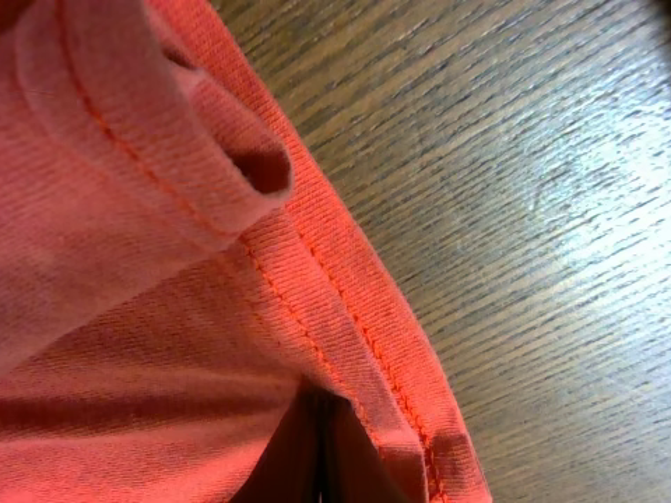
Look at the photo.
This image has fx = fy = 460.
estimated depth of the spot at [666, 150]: 3 inches
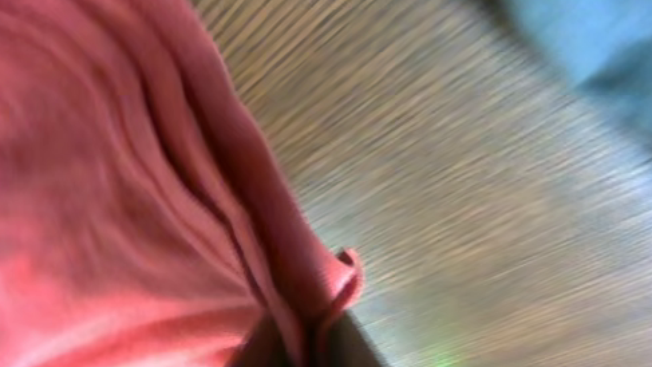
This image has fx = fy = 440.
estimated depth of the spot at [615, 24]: 3 inches
